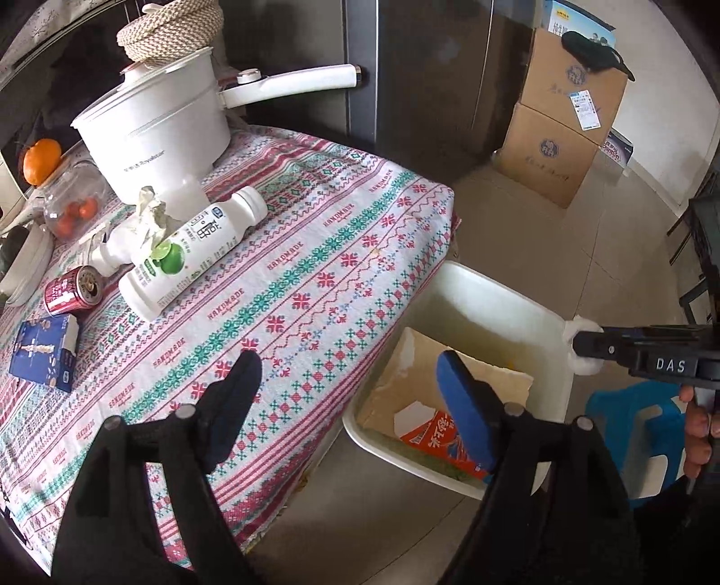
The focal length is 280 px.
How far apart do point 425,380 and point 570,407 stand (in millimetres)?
478

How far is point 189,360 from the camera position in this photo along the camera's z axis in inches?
7.87

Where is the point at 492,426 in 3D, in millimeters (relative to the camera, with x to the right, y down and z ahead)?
(42, 41, 64)

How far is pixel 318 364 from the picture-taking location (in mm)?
196

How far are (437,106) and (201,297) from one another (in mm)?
560

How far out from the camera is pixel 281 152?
1.165 ft

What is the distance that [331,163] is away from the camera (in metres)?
0.333

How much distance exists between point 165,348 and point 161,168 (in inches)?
9.24

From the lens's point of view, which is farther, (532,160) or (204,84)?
(532,160)

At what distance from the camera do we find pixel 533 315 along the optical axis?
277 millimetres

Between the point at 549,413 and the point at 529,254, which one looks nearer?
the point at 549,413

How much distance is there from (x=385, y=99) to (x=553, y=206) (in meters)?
0.807

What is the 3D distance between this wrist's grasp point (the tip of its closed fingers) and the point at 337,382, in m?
0.070

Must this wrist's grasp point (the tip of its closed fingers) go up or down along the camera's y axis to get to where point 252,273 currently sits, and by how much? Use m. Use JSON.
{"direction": "up", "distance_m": 0.044}

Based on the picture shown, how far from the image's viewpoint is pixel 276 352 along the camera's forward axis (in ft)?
0.669

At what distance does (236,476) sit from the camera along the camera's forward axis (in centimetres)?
15.0

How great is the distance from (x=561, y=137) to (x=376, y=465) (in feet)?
3.449

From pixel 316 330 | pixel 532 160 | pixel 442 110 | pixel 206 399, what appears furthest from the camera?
pixel 532 160

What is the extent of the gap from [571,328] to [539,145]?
87.9 cm

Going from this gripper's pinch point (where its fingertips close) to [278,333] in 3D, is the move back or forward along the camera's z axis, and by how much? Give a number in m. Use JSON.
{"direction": "forward", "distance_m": 0.082}

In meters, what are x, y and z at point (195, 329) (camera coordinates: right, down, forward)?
(-0.135, 0.040, 0.216)

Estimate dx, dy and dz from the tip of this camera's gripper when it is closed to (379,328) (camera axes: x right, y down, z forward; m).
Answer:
(0.024, 0.000, 0.079)

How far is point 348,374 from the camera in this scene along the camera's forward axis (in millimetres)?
194

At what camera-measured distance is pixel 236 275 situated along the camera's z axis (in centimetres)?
24.6

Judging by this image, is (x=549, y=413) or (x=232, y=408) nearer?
(x=232, y=408)

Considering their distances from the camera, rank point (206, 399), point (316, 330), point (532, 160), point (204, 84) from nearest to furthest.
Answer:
1. point (206, 399)
2. point (316, 330)
3. point (204, 84)
4. point (532, 160)

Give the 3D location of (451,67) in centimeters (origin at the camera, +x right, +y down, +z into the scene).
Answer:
(21.2, -44.5, 41.3)
